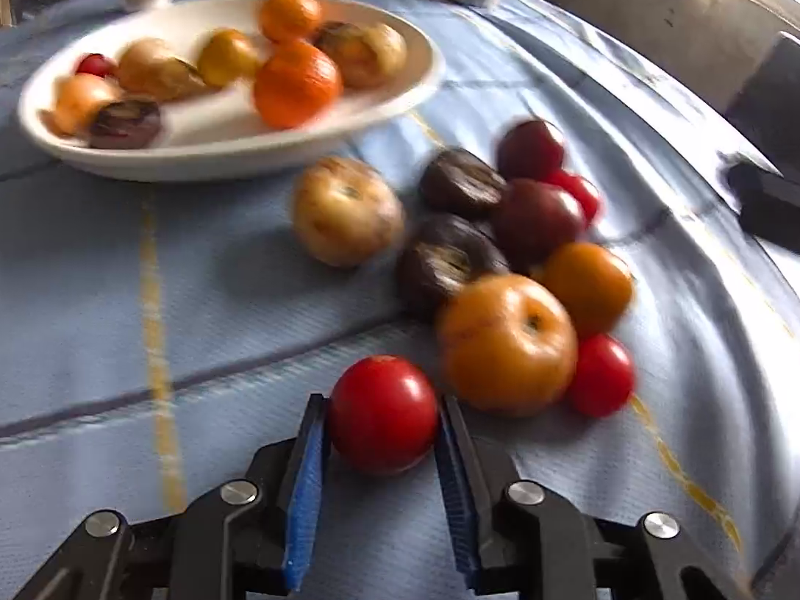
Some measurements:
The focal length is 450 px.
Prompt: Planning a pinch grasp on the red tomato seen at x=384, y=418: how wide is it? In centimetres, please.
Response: 2.7 cm

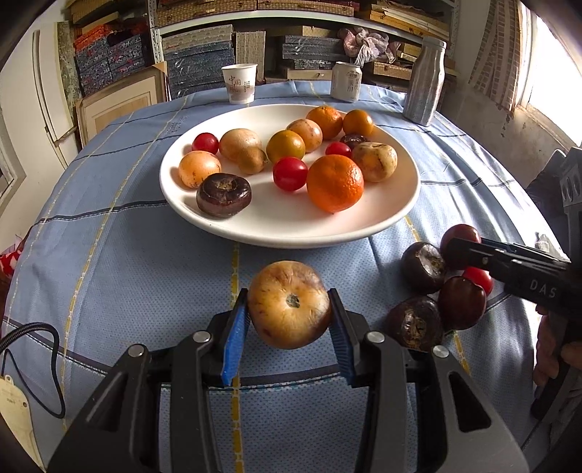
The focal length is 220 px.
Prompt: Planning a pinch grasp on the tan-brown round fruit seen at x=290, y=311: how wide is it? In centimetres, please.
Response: 3.8 cm

